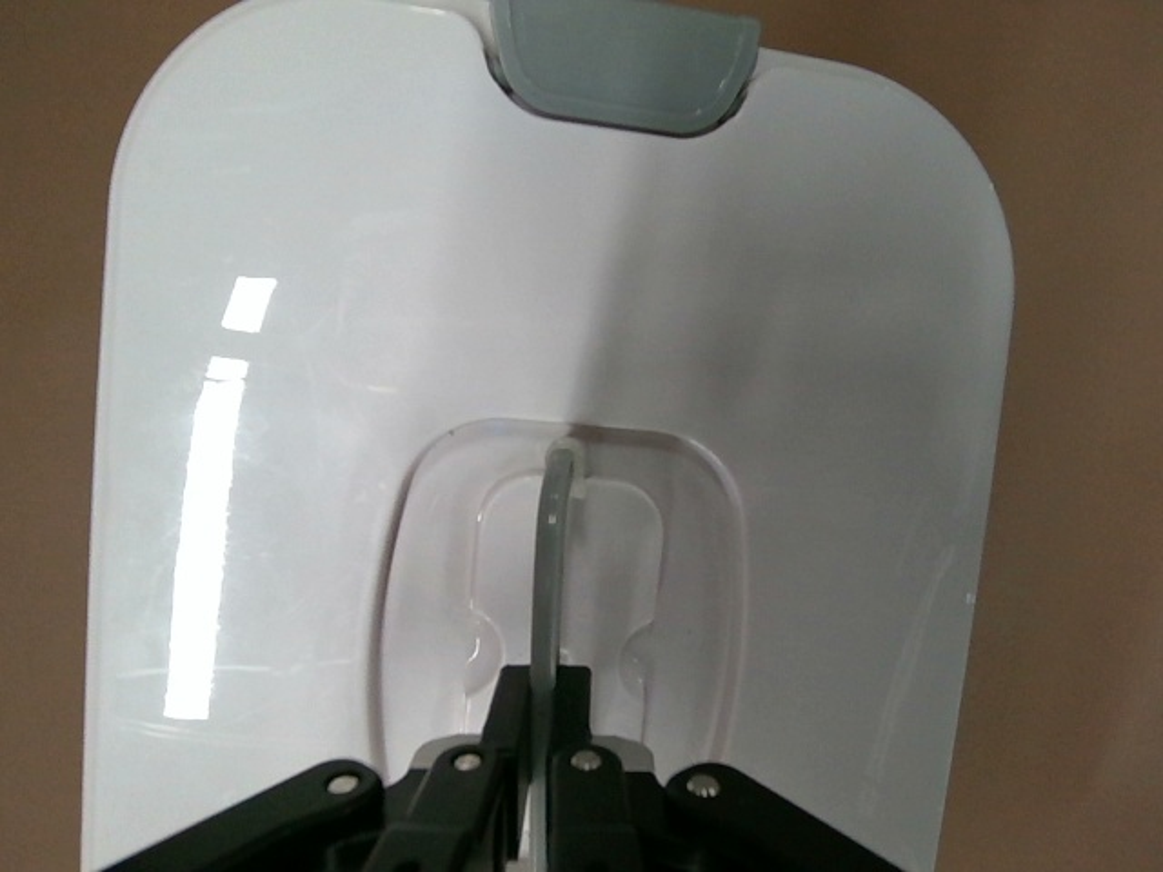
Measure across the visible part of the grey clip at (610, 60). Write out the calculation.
Physical size ≈ 6.0 cm
Edges: (498, 44), (747, 80)
Apparent size = √((747 - 498)² + (80 - 44)²) = 252 px
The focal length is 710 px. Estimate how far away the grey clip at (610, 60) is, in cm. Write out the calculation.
Distance = focal length · physical size / apparent size = 710 · 6.0 / 252 = 16.9 cm
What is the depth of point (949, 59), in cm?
32.4
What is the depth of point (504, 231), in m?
0.175
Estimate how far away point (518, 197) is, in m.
0.173
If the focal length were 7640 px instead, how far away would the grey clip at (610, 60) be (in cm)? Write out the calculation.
Distance = focal length · physical size / apparent size = 7640 · 6.0 / 252 = 181.9 cm
